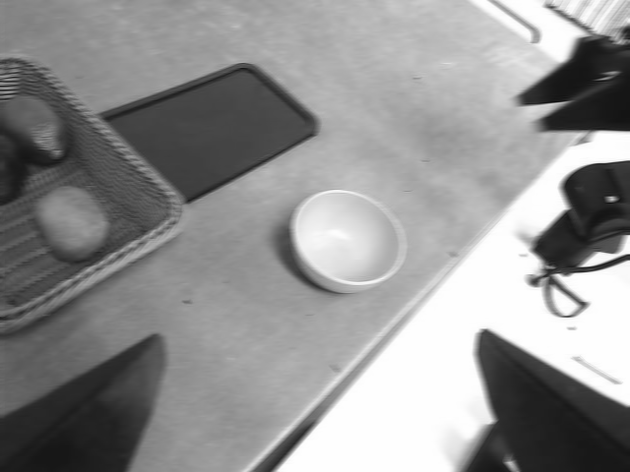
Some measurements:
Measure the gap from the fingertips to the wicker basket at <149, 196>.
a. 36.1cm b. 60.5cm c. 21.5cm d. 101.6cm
a
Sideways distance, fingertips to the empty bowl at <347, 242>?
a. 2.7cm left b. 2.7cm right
b
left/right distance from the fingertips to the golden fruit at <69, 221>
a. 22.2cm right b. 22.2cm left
b
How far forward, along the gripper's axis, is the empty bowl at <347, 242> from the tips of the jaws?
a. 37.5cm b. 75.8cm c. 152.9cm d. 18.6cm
a
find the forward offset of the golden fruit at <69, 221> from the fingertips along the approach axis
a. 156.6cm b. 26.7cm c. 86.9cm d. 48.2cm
b
